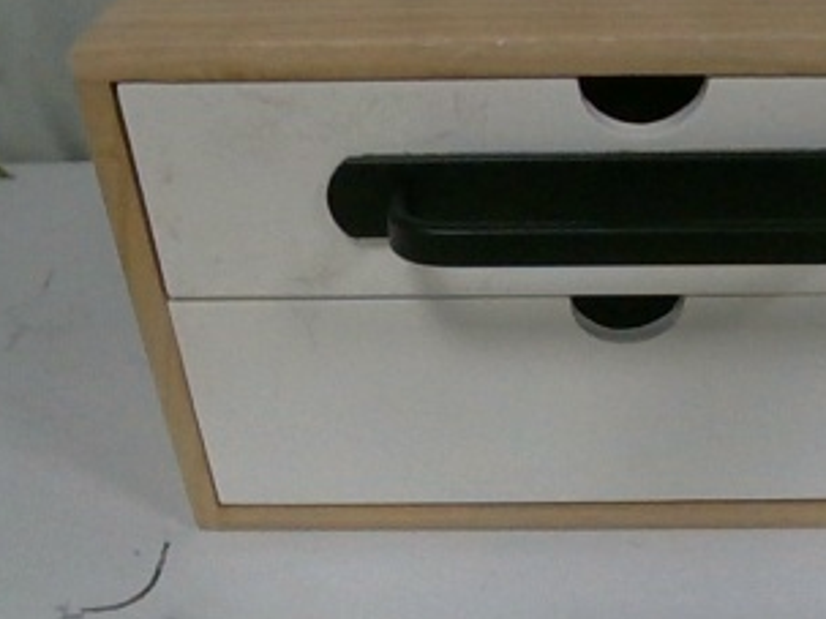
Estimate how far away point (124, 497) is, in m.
0.440
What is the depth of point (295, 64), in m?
0.324
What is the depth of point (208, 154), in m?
0.336
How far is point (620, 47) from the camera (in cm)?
31.9
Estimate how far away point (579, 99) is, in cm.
32.8
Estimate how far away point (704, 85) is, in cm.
32.3
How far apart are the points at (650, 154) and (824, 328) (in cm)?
10.1
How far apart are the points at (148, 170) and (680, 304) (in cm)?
18.2
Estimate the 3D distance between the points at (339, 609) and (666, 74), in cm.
23.8
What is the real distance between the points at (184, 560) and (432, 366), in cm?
14.3
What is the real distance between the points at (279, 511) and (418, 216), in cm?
14.8
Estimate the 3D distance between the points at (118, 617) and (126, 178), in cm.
17.4
